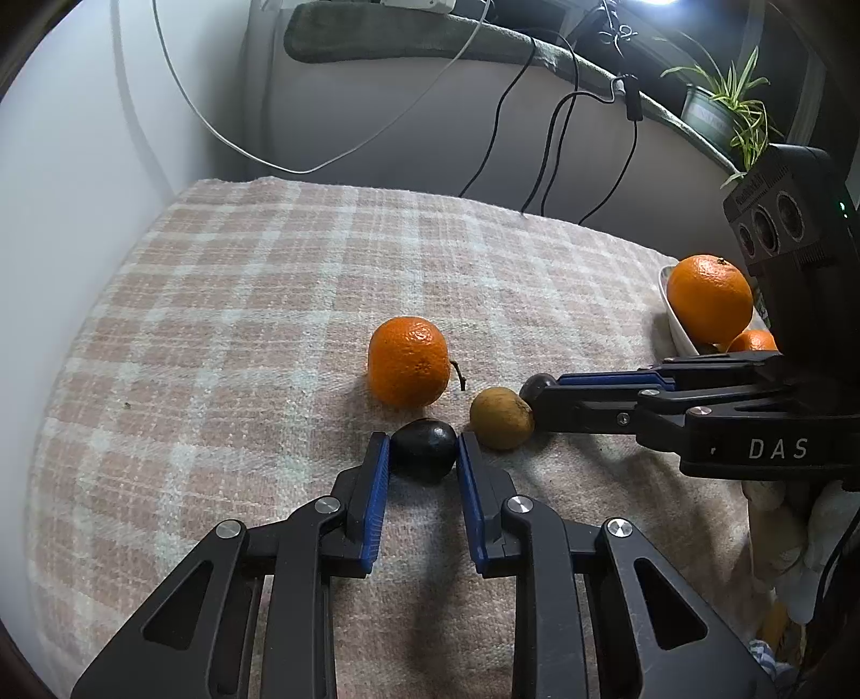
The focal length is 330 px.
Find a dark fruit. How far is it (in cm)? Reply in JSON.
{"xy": [422, 445], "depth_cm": 11.3}
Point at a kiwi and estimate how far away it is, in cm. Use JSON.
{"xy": [500, 416], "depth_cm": 12.5}
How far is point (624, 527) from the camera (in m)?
0.06
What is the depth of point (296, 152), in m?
0.35
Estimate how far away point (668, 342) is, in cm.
21.6
